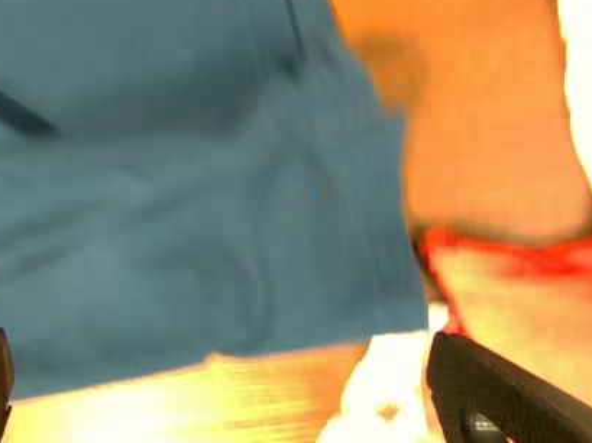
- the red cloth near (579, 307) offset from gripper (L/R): 149 millimeters right
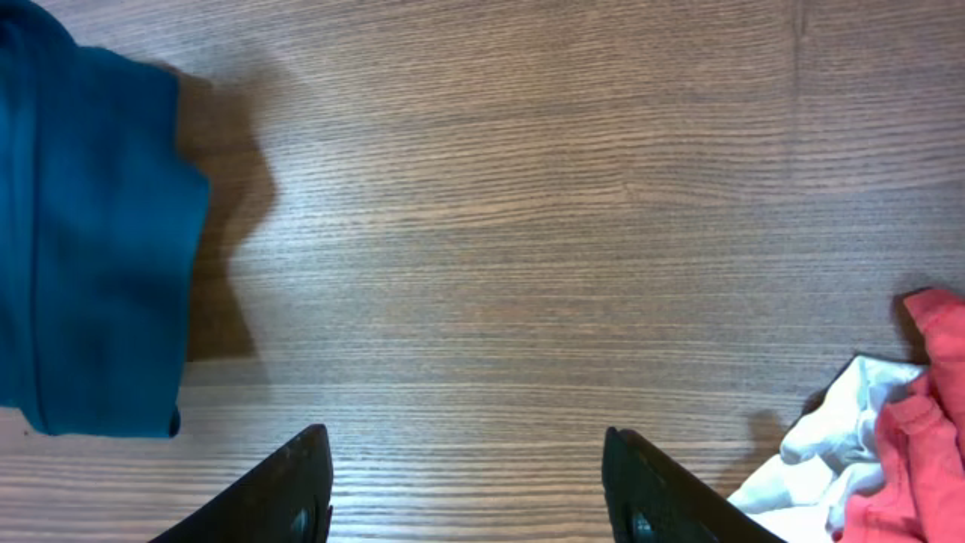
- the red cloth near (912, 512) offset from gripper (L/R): 200 millimeters right
